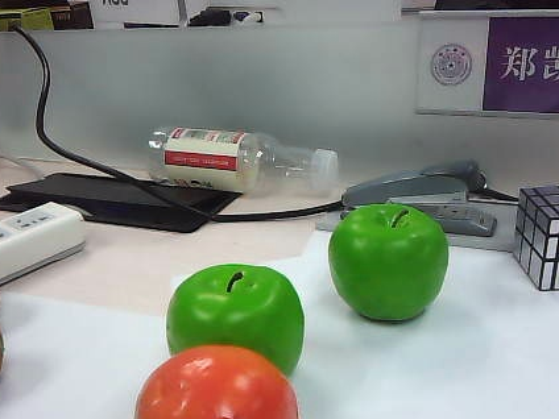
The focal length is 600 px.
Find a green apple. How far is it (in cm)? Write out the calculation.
Position in the image: (388, 249)
Edge pixels: (330, 261), (447, 261)
Size in the image = 447 - 330 = 117 px
Real size ~ 7.6 cm
Distance = focal length * real size / size in the image = 600 * 7.6 / 117 = 39.0 cm
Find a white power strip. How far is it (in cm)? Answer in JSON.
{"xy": [9, 247], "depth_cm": 49.8}
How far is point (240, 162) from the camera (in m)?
0.61
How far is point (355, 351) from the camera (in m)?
0.39
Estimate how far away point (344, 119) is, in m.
0.61
